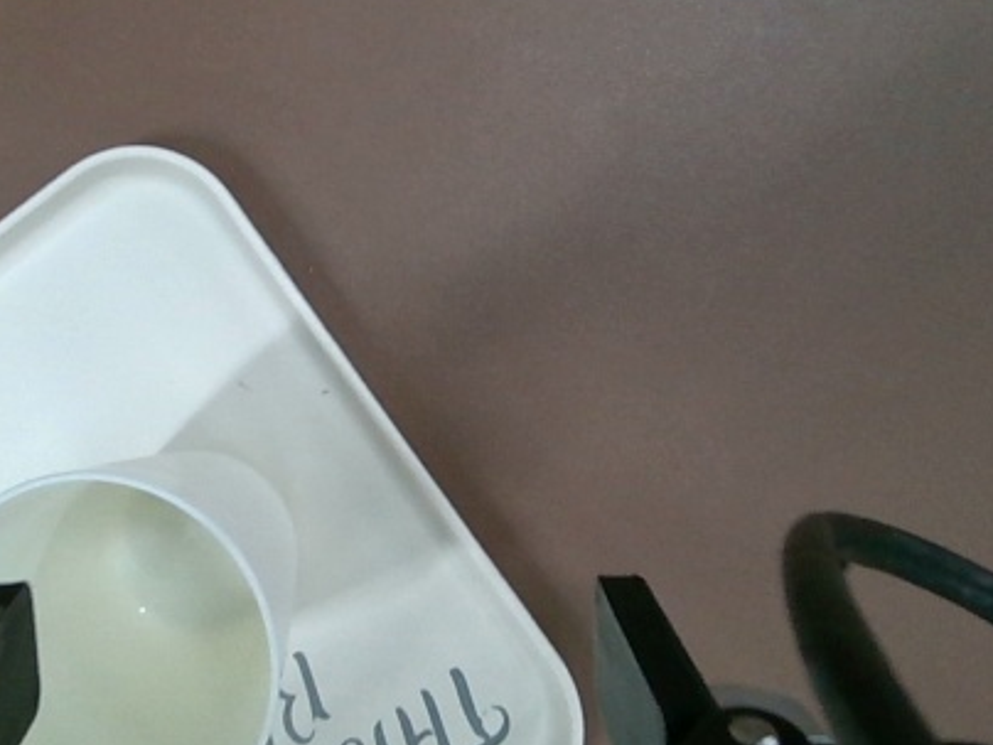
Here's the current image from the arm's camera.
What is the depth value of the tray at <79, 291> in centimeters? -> I'd estimate 27.7 centimeters.
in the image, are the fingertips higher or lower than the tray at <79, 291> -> The fingertips are lower in the image.
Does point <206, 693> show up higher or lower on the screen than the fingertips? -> Point <206, 693> is lower in the photo.
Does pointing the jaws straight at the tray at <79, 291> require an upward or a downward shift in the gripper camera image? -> Move the hand up.
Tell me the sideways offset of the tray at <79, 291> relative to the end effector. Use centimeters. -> Approximately 7.5 centimeters left.
